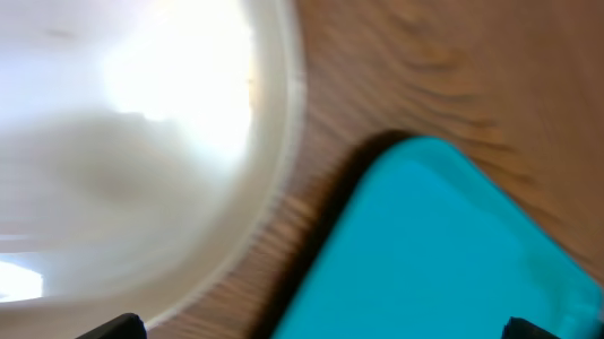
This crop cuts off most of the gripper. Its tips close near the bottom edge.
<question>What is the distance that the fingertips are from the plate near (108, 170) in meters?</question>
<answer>The distance from the fingertips to the plate near (108, 170) is 0.107m.</answer>
